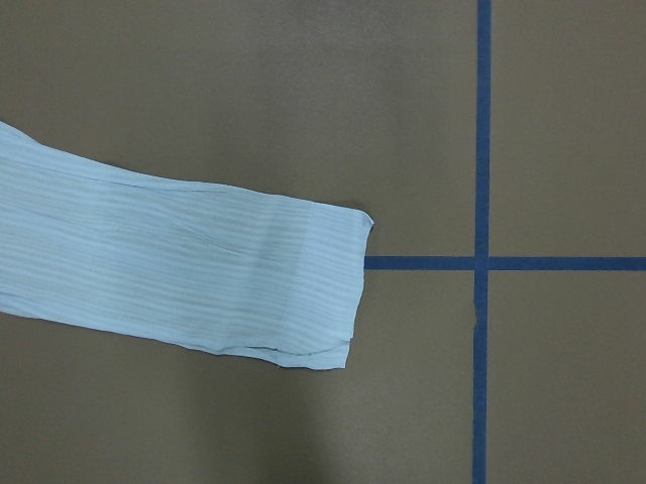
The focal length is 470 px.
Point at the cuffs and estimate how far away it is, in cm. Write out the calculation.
Location: (201, 272)
Edge pixels: (153, 338), (187, 181)
Size in pixels = √((187 - 153)² + (338 - 181)²) = 161 px
Physical size ≈ 11.8 cm
Depth = focal length · physical size / size in pixels = 470 · 11.8 / 161 = 34.4 cm
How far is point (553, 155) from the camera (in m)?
0.340
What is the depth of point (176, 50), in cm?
34.5
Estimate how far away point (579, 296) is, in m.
0.341
